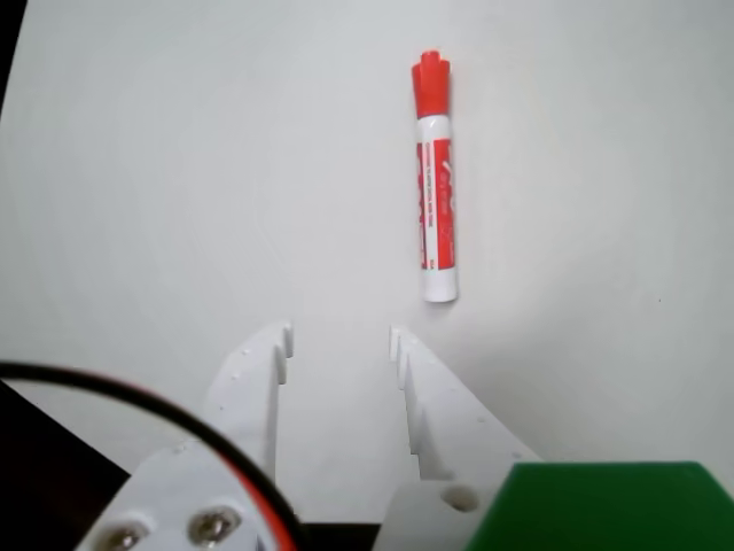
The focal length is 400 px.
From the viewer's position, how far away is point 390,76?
0.630 feet

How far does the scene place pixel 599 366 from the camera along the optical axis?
20.0 cm

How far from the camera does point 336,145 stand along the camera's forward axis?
0.672ft

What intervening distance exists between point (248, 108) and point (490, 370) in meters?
0.189

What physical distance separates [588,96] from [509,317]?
0.107 meters

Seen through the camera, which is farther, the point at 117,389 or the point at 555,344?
the point at 117,389

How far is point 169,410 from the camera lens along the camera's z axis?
27.3 cm

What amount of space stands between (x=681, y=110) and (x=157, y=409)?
0.339 meters

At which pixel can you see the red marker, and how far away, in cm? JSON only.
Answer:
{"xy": [436, 180], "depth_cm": 18.9}

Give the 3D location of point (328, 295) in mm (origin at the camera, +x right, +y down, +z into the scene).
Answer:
(-21, 8, 226)

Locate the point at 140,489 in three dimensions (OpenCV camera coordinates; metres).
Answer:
(-0.039, 0.036, 0.069)

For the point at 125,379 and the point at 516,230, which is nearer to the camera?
the point at 516,230

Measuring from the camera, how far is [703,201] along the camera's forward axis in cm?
17.3

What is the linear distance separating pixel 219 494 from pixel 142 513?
0.012 metres

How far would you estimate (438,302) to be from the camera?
213 millimetres

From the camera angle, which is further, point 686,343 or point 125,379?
point 125,379

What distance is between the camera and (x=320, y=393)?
0.242 meters

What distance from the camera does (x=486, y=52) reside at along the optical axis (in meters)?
0.181
